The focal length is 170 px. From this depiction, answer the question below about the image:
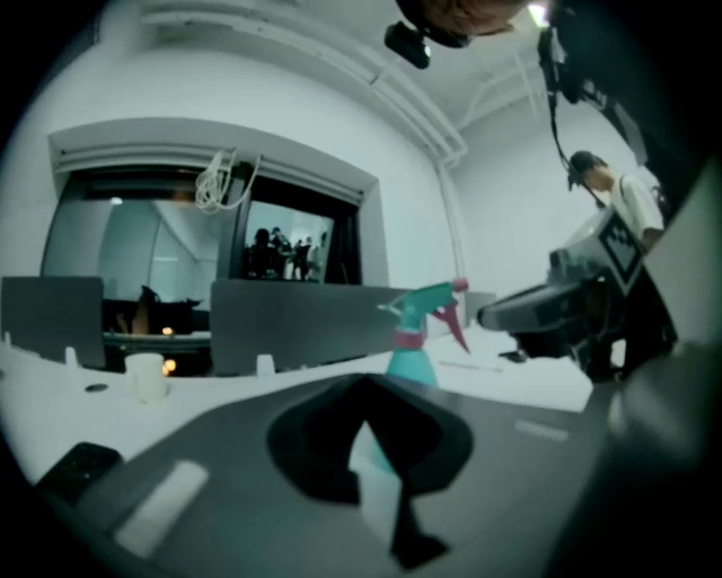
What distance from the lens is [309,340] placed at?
1.514 ft

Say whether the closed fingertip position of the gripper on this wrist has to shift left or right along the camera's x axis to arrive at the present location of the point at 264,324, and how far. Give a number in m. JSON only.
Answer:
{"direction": "left", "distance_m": 0.264}

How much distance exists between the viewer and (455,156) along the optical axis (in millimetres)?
1649

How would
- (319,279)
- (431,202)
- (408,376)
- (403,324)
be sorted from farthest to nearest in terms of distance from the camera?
(431,202)
(319,279)
(403,324)
(408,376)

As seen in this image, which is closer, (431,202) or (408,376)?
(408,376)

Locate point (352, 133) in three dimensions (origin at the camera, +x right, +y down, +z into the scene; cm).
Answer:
(-7.6, -110.0, 94.7)

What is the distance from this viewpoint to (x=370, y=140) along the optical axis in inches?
41.76

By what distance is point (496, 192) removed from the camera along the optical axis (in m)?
1.488

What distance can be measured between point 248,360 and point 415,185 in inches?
65.51

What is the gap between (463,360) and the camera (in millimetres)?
444

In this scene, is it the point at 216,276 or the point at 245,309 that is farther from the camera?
the point at 216,276

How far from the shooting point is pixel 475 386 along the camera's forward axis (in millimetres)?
284

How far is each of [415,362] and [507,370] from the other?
0.373 m

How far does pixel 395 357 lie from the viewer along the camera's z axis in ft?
0.500

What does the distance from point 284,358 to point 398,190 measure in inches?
50.06

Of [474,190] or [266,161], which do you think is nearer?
[266,161]

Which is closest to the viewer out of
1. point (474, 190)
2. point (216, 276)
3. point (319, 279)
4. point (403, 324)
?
point (403, 324)

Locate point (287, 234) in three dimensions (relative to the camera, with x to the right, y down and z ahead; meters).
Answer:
(-0.536, -0.390, 1.105)

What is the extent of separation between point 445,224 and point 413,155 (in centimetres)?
82.2

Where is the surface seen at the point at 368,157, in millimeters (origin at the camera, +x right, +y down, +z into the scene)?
(34, -911, 996)

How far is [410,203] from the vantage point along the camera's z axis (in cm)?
121.0

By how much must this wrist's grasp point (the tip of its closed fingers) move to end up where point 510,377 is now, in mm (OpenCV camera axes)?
(318, 142, 171)

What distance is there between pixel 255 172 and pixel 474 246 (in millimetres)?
2146

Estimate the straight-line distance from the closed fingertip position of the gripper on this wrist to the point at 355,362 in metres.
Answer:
0.443

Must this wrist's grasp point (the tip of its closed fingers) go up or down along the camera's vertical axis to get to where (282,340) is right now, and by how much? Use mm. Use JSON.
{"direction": "down", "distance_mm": 83}

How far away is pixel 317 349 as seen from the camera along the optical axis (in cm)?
47.1

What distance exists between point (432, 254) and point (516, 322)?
1.297 meters
